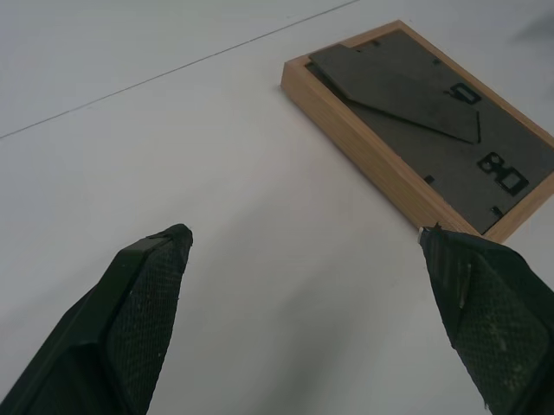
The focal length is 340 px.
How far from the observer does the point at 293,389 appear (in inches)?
5.93

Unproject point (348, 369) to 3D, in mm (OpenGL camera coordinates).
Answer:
(33, -75, -157)

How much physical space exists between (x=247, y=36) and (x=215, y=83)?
60mm

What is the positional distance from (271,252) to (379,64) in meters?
0.156

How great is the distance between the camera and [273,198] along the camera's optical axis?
0.658 feet

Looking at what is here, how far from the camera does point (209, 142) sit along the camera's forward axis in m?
0.213

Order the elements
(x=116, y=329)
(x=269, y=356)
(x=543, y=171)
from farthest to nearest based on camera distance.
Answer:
1. (x=543, y=171)
2. (x=269, y=356)
3. (x=116, y=329)

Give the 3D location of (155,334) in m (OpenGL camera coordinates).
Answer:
(-0.027, -0.028, -0.077)

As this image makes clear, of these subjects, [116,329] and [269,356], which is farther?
[269,356]

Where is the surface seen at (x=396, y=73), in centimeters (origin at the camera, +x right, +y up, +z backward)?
(8.3, 9.5, -23.7)

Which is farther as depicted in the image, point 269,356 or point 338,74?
point 338,74

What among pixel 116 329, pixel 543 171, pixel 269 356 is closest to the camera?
pixel 116 329

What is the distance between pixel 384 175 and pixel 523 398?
0.154 metres

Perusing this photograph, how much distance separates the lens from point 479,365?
0.234 ft

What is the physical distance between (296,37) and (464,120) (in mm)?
145

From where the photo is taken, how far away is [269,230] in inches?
7.45

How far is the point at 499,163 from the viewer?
0.691 ft

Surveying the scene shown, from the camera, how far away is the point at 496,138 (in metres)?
0.222

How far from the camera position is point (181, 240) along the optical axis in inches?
3.79

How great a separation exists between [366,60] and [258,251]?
0.513 ft

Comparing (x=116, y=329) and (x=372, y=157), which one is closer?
(x=116, y=329)

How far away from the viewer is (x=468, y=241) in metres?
0.078

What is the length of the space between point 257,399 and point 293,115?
17.3cm
